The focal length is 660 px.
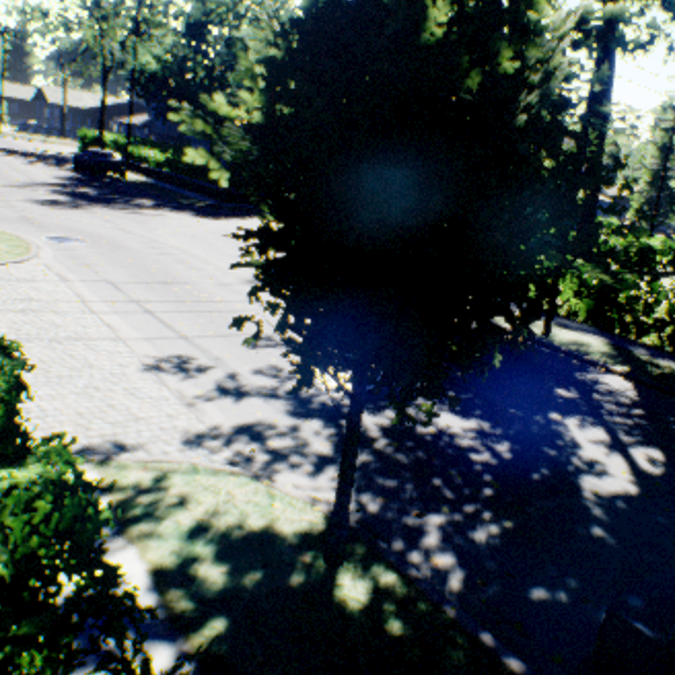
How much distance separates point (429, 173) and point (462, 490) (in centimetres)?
500

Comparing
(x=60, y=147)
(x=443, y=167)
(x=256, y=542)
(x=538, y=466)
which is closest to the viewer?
(x=443, y=167)

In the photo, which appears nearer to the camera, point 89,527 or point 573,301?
point 89,527

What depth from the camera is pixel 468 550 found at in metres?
6.96

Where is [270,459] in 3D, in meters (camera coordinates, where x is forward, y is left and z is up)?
(8.50, 0.74, -1.47)

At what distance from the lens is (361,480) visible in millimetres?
8176

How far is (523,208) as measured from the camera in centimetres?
437

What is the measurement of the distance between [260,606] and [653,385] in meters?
10.5

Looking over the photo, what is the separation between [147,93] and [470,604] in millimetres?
45735

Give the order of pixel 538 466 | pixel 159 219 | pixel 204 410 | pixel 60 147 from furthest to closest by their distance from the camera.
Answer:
1. pixel 60 147
2. pixel 159 219
3. pixel 204 410
4. pixel 538 466

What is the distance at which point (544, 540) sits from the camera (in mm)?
7234

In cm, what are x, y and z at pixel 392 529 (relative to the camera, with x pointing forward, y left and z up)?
(723, -63, -203)

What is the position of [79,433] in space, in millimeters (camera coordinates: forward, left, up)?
(8664, 2985, -1098)

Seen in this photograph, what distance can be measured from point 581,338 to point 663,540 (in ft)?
32.1

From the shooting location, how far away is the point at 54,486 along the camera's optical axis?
4.09 metres

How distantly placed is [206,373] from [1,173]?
31.6m

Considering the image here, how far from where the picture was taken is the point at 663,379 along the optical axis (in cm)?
1362

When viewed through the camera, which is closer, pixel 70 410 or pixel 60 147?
pixel 70 410

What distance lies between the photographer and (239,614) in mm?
5675

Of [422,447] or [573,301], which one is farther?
[573,301]

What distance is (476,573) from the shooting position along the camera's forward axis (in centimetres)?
659

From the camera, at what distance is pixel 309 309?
5584 mm

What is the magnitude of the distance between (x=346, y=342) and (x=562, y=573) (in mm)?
3375
